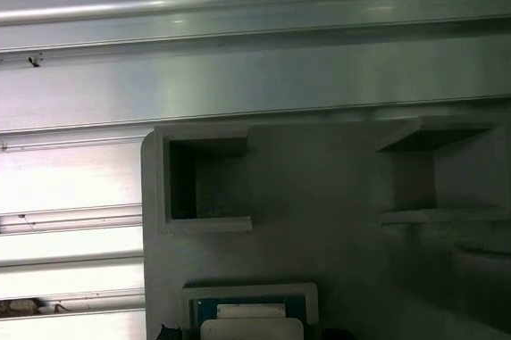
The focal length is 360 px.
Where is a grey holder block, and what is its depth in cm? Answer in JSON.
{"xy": [451, 168], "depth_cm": 14.9}
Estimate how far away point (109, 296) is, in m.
0.167
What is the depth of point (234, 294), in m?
0.149
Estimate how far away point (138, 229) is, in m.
0.168
